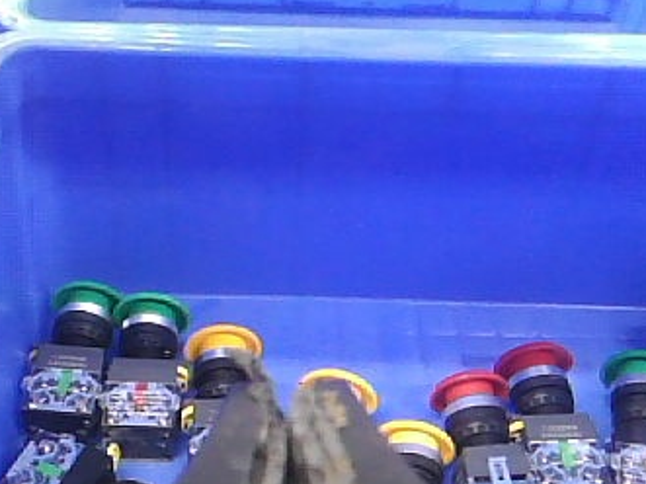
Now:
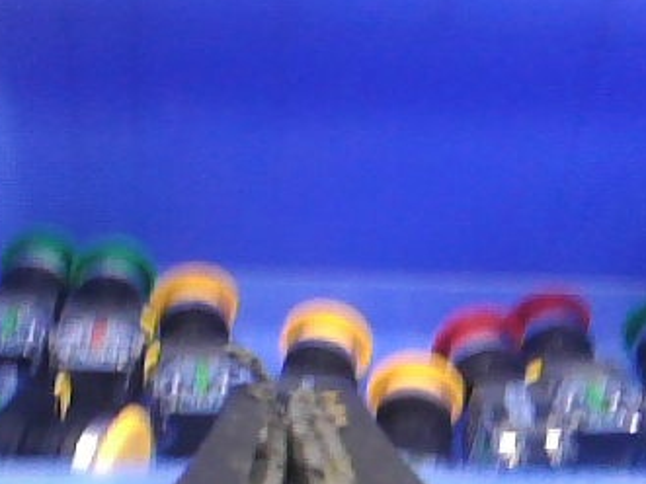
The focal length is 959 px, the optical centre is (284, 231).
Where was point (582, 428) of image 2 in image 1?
[554, 483]
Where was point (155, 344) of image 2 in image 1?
[189, 396]
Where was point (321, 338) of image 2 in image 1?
hidden
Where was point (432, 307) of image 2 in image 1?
[435, 333]
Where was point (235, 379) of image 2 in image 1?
hidden
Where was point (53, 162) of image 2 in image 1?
[95, 216]
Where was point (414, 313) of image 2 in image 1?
[419, 340]
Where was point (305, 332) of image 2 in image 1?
hidden
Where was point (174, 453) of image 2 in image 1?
out of view
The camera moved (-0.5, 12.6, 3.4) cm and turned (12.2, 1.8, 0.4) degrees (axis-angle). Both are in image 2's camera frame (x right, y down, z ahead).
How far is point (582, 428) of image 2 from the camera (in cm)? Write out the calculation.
Same point in image 1: (554, 483)
Lens distortion: small
Corrected for the turn = (554, 483) rotated by (-12.2, -1.8, -0.4) degrees = (545, 713)
Disparity in y = 713 - 428 = 285 px
Pixels from centre = 713 - 231 = 482 px
Depth = (focal length * move down - pixels from centre * move ahead) / disparity = (959 * 12.6 - 482 * 3.4) / 285 = (12083.4 - 1638.8) / 285 = 10444.6 / 285 = 36.6 cm
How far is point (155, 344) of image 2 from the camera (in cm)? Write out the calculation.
Same point in image 1: (189, 396)
Lens distortion: small
Corrected for the turn = (189, 396) rotated by (-12.2, -1.8, -0.4) degrees = (153, 620)
Disparity in y = 620 - 344 = 276 px
Pixels from centre = 620 - 231 = 389 px
Depth = (focal length * move down - pixels from centre * move ahead) / disparity = (959 * 12.6 - 389 * 3.4) / 276 = (12083.4 - 1322.6) / 276 = 10760.8 / 276 = 39.0 cm
